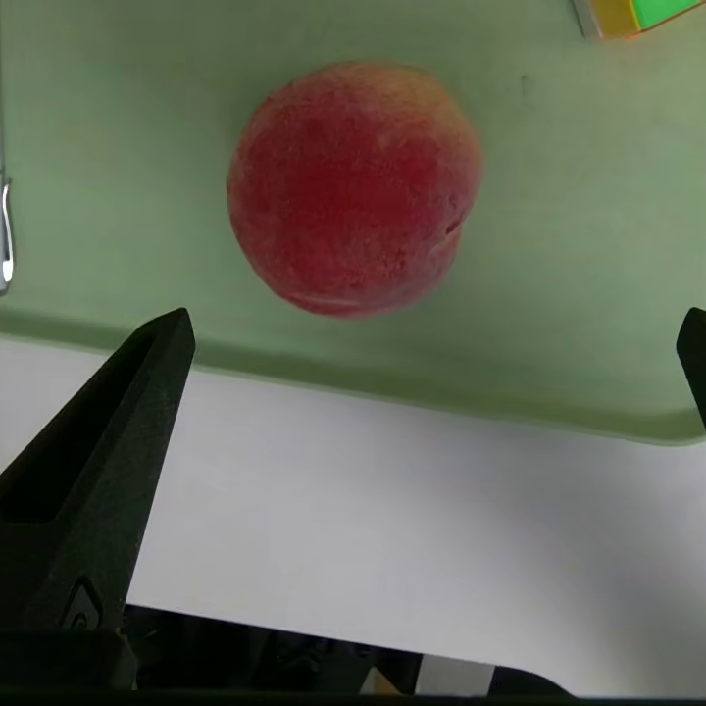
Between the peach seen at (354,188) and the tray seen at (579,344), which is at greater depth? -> The tray is deeper.
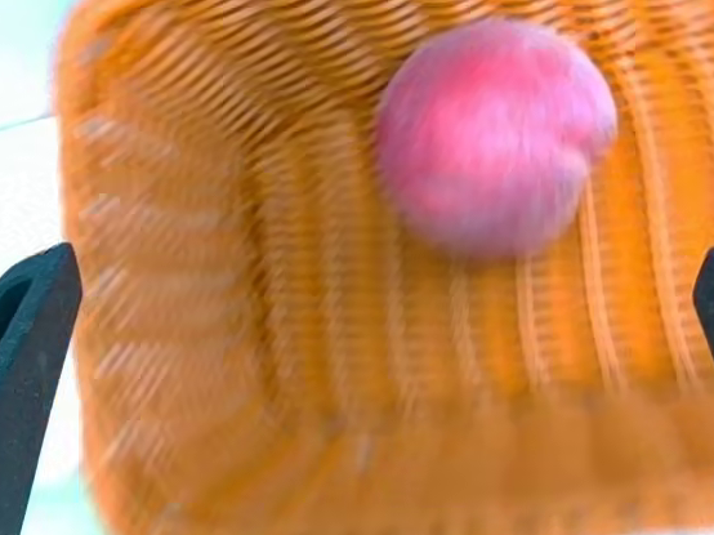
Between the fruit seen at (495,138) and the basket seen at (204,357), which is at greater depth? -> The basket is deeper.
